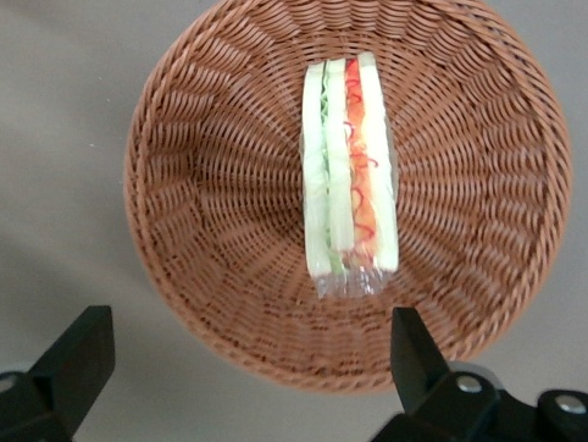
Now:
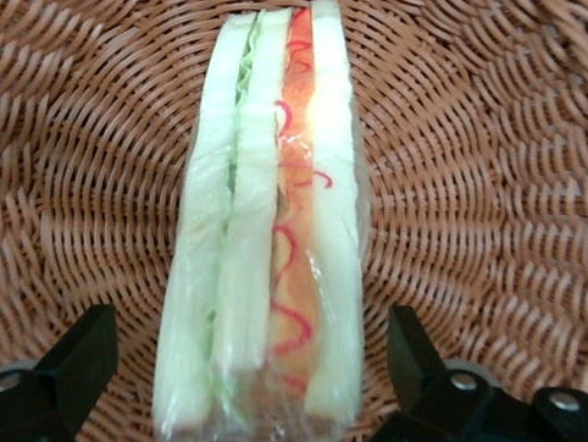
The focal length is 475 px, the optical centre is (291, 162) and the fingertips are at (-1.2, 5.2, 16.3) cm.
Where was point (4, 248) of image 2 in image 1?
[184, 212]
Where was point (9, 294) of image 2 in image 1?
[190, 238]
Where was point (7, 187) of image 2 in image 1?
[183, 176]
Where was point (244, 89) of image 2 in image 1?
[325, 115]
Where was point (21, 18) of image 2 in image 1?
[191, 81]
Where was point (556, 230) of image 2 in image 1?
[517, 178]
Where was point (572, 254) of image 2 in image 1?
[526, 192]
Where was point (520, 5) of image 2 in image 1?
[481, 48]
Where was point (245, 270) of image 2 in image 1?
[341, 210]
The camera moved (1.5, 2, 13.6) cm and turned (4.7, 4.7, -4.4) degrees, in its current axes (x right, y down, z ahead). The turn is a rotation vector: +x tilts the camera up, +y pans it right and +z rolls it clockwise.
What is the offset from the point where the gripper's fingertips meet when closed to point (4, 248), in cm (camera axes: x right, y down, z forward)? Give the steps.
Match in image 1: (184, 212)
Lens distortion: small
Corrected for the turn = (184, 212) rotated by (-4.7, -4.7, 4.4) degrees = (135, 243)
Parallax in x = 135 - 4 = 131 px
Pixels from centre = 135 - 291 = -156 px
Depth = (focal length · move right - pixels from centre · move ahead) / parallax = (475 · 1.5 - (-156) · 13.6) / 131 = (712.5 - (-2121.6)) / 131 = 2834.1 / 131 = 21.6 cm
Right of the camera = (x - centre x) · depth / focal length = (4 - 291) · 21.6 / 475 = -13.1 cm
Down from the camera = (y - centre y) · depth / focal length = (248 - 162) · 21.6 / 475 = 3.9 cm
Offset = (right, down, depth) - fingertips = (-13.1, 3.9, 21.6) - (-1.2, 5.2, 16.3) = (-11.9, -1.3, 5.3) cm
Between the fingers? no
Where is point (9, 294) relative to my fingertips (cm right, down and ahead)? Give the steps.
Match in image 1: (190, 238)
Lens distortion: small
Corrected for the turn = (190, 238) rotated by (-4.7, -4.7, 4.4) degrees = (139, 271)
Parallax in x = 139 - 9 = 130 px
Pixels from centre = 139 - 291 = -152 px
Depth = (focal length · move right - pixels from centre · move ahead) / parallax = (475 · 1.5 - (-152) · 13.6) / 130 = (712.5 - (-2067.2)) / 130 = 2779.7 / 130 = 21.4 cm
Right of the camera = (x - centre x) · depth / focal length = (9 - 291) · 21.4 / 475 = -12.7 cm
Down from the camera = (y - centre y) · depth / focal length = (294 - 162) · 21.4 / 475 = 5.9 cm
Offset = (right, down, depth) - fingertips = (-12.7, 5.9, 21.4) - (-1.2, 5.2, 16.3) = (-11.5, 0.7, 5.1) cm
Between the fingers? no
